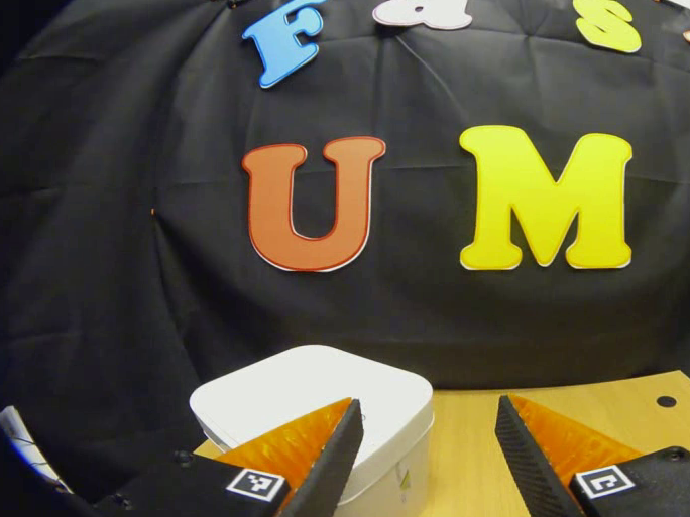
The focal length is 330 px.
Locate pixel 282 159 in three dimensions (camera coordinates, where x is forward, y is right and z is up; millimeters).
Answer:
(616, -134, 221)

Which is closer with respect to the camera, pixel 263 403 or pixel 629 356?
pixel 263 403

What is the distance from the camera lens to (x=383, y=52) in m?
0.542

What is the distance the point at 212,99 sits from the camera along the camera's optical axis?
0.661m

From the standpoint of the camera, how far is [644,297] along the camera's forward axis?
412 millimetres

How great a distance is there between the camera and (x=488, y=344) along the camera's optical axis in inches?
21.04

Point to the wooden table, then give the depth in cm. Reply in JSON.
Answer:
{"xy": [458, 463], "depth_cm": 40.0}

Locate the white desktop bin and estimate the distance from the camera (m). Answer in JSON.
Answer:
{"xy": [312, 377], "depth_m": 0.298}

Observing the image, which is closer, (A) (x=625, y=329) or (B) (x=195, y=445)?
(A) (x=625, y=329)

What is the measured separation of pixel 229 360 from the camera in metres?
0.697

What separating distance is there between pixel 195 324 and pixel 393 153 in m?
0.604

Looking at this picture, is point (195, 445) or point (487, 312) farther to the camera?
point (195, 445)

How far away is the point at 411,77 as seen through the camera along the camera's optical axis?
527 mm

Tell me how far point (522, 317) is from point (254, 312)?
524mm

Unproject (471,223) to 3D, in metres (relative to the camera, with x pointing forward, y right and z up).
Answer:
(0.505, 0.209, 0.069)

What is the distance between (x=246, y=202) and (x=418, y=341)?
18.23 inches

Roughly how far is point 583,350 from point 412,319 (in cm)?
35.9

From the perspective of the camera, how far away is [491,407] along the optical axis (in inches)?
20.71

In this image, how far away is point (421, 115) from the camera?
525 millimetres
